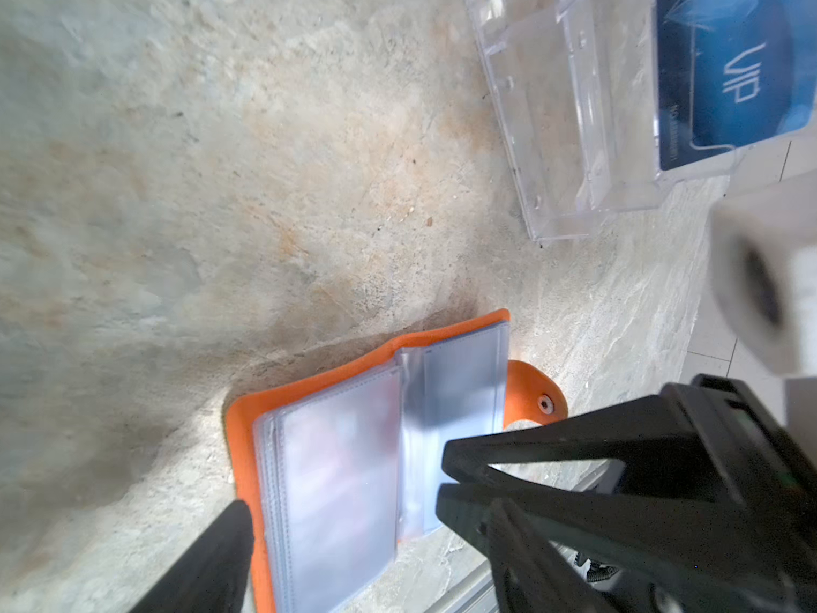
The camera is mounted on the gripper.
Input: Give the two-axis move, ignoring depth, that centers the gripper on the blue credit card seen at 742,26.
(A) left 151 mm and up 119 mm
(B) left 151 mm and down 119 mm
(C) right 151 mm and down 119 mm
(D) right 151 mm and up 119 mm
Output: (D) right 151 mm and up 119 mm
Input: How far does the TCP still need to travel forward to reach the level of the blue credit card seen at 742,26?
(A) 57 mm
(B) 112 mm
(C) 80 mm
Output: (B) 112 mm
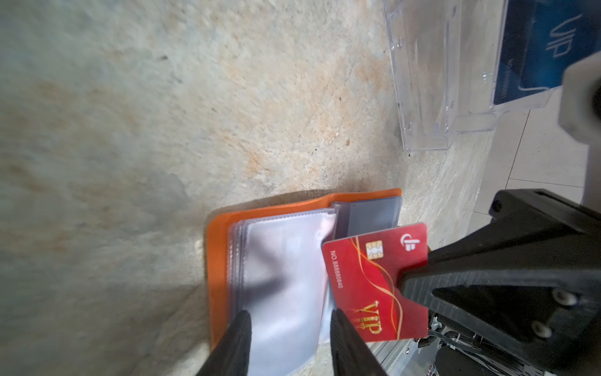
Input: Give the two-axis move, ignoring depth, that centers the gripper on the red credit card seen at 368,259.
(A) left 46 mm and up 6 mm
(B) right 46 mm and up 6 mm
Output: (B) right 46 mm and up 6 mm
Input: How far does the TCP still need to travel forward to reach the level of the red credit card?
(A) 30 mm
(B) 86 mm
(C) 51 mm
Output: (A) 30 mm
